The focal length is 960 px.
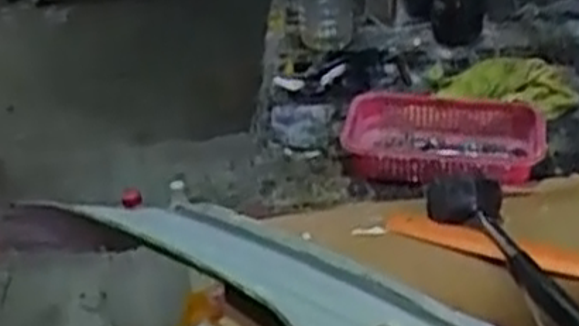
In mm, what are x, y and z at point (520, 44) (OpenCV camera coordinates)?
(346, -177, 1437)

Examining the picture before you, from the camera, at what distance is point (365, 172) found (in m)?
1.141

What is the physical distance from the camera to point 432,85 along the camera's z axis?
136.2 centimetres

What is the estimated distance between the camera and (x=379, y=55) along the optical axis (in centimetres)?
137.4

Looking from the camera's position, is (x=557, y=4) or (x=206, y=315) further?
(x=206, y=315)

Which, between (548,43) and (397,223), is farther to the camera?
(548,43)

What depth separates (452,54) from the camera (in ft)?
4.705

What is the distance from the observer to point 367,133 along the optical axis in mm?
1190

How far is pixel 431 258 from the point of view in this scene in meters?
0.984

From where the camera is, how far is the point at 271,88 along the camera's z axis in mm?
1367

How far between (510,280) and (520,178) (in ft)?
0.526

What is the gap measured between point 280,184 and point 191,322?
88.7 cm

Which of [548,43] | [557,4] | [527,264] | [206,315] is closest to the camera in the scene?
[527,264]

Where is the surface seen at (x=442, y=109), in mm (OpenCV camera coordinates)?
(191, -67, 1198)

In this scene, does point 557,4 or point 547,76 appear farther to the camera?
point 557,4

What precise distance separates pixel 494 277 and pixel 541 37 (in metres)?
0.605

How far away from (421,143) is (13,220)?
48.8cm

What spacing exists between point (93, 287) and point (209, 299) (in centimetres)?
34.0

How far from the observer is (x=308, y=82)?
1.350 metres

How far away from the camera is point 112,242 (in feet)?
3.474

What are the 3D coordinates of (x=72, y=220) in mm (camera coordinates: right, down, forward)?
(-233, 63, 1051)

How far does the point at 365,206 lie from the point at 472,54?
1.526 ft

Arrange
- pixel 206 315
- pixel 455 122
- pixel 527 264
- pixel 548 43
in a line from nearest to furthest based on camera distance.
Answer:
1. pixel 527 264
2. pixel 455 122
3. pixel 548 43
4. pixel 206 315
